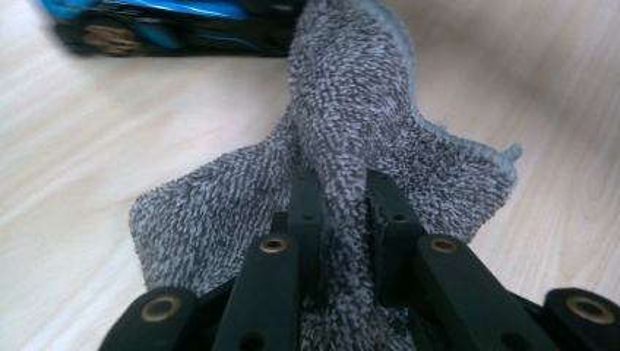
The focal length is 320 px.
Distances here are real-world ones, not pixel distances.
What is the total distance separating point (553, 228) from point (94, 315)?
0.206 meters

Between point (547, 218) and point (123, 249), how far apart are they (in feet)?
0.645

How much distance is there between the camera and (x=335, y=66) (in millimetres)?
98

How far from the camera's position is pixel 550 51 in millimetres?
206

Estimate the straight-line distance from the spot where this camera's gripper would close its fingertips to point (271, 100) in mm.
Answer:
64

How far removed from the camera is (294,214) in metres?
0.067

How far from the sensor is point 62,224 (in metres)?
0.117

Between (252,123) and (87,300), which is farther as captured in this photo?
(252,123)

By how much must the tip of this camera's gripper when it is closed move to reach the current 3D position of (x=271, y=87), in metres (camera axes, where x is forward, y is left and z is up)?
(0.040, 0.028, 0.050)

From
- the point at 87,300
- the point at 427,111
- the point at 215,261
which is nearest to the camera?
the point at 215,261

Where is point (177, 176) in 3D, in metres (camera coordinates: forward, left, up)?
(0.131, 0.055, 0.000)

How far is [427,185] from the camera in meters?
0.094

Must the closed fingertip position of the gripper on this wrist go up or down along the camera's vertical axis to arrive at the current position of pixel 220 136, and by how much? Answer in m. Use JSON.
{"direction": "up", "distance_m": 0.025}

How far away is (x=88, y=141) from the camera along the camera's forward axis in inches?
5.06

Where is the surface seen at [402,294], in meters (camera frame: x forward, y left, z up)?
(0.068, -0.020, -0.026)

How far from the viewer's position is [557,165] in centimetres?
17.4

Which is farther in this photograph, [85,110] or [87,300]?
[85,110]

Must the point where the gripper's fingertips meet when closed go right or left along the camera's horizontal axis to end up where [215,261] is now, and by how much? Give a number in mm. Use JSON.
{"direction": "left", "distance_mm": 34}

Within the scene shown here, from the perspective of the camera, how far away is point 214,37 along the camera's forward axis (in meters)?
0.142

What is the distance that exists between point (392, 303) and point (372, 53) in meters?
0.072

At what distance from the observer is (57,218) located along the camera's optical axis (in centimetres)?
11.7

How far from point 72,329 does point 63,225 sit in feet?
0.121

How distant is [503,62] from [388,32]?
0.133 m

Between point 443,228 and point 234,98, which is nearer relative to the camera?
point 443,228

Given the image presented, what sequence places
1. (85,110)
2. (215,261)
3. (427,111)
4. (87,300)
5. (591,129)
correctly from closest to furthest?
(215,261) → (87,300) → (85,110) → (427,111) → (591,129)

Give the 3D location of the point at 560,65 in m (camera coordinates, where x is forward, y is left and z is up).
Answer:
(0.203, -0.162, 0.072)
